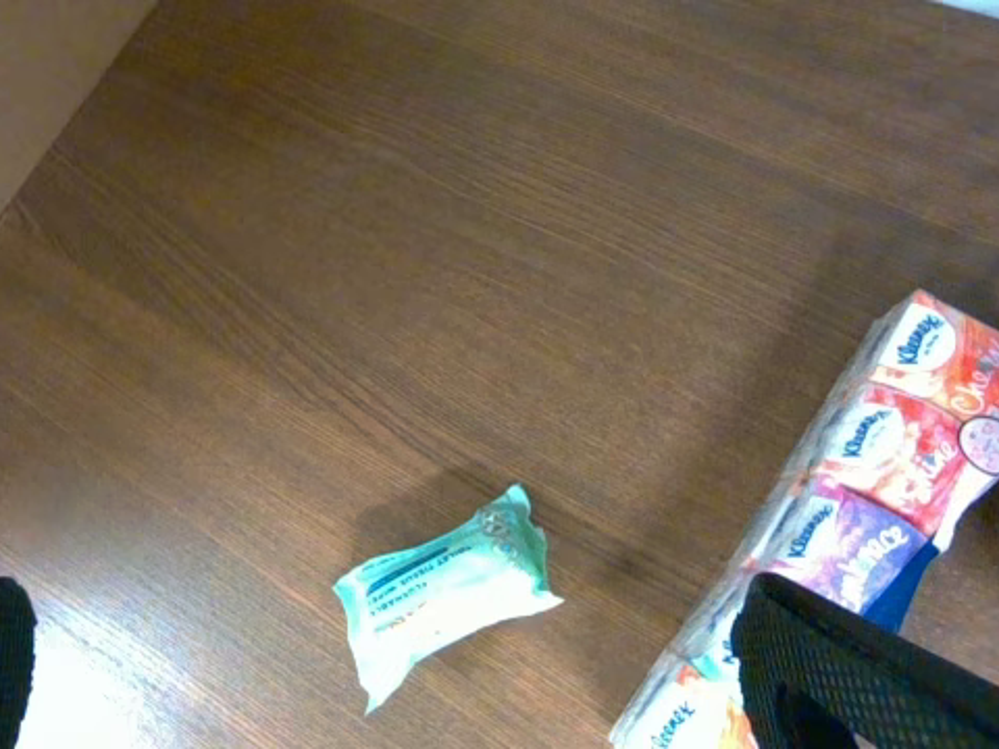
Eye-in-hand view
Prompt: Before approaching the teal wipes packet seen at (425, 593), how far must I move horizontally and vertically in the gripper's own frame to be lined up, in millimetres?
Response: Right 7 millimetres and down 179 millimetres.

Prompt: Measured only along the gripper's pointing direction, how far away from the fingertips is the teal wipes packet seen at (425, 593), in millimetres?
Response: 190 millimetres.

